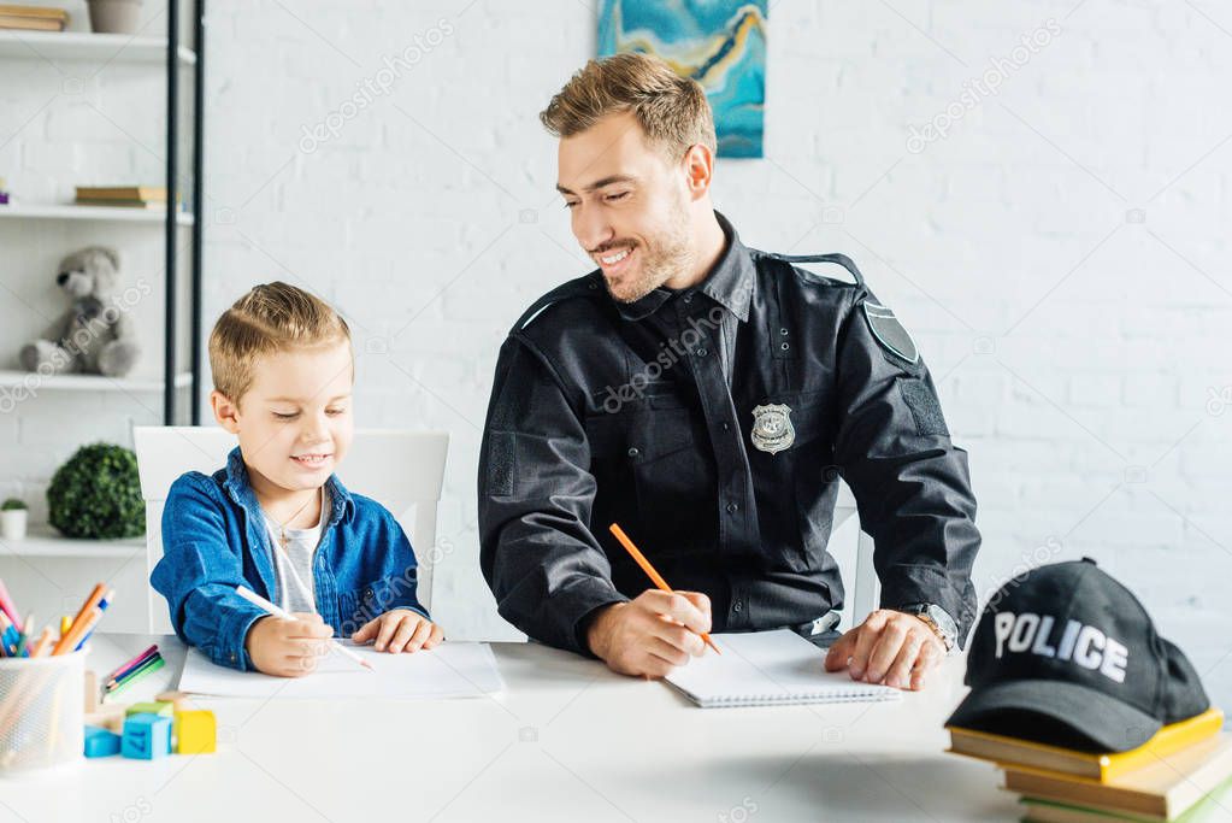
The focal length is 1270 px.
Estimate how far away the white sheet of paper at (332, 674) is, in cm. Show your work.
Edge pixels: (181, 670), (500, 670)
True size across the view: about 28.0 cm
Apparent size = 500 - 181 = 319 px
Distance from the camera = focal length * true size / apparent size = 1270 * 28.0 / 319 = 111.5 cm
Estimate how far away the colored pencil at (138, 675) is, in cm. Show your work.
Edge pixels: (104, 691), (162, 657)
True size across the view: about 5.9 cm
Apparent size = sqrt((162 - 104)^2 + (691 - 657)^2) = 67 px
Distance from the camera = focal length * true size / apparent size = 1270 * 5.9 / 67 = 111.8 cm
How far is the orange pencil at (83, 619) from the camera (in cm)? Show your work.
Edge pixels: (105, 584), (54, 656)
True size across the view: about 6.3 cm
Apparent size = sqrt((105 - 54)^2 + (656 - 584)^2) = 88 px
Distance from the camera = focal length * true size / apparent size = 1270 * 6.3 / 88 = 90.9 cm
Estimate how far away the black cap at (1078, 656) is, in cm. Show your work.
Edge pixels: (957, 706), (1211, 706)
True size across the view: about 16.9 cm
Apparent size = 1211 - 957 = 254 px
Distance from the camera = focal length * true size / apparent size = 1270 * 16.9 / 254 = 84.5 cm
